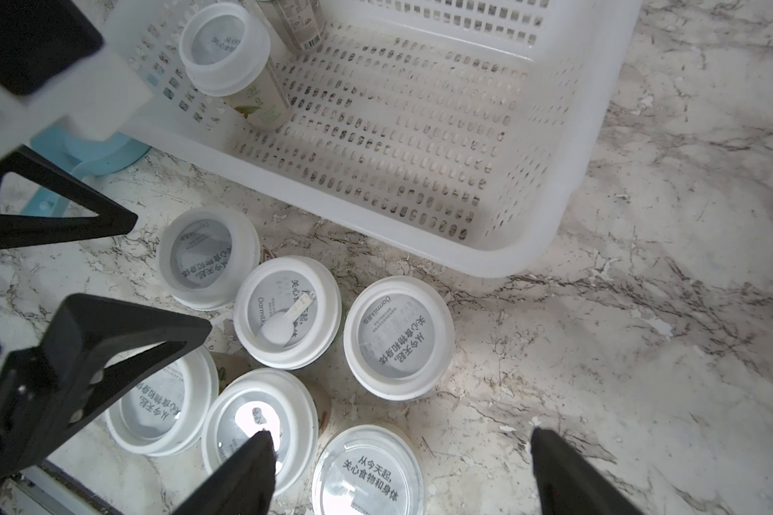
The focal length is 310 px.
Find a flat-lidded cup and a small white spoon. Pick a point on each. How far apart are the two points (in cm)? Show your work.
Flat-lidded cup: at (367, 490), depth ≈ 19.2 cm
Small white spoon: at (285, 320), depth ≈ 20.8 cm
Gap in the image plane ≈ 11.0 cm
Depth gap = 20.8 - 19.2 = 1.6 cm
Total distance = sqrt(gap in the image plane^2 + depth gap^2) = sqrt(11.0^2 + 1.6^2) = 11.1 cm
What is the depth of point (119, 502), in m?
0.268
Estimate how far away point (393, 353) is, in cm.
19.7
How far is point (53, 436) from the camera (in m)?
0.115
